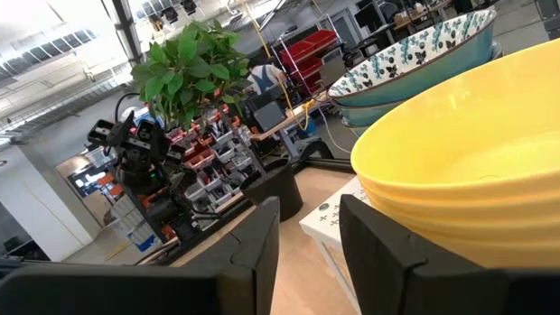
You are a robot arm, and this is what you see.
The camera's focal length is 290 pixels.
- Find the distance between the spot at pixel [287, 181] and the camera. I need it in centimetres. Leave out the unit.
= 58.1
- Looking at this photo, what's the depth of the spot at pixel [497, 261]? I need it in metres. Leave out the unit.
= 0.079
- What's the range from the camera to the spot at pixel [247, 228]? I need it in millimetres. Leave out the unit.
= 76
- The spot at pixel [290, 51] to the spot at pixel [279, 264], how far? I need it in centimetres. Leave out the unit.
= 397.0
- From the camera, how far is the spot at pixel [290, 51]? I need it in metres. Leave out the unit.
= 4.069
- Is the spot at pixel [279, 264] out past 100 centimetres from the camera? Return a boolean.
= false
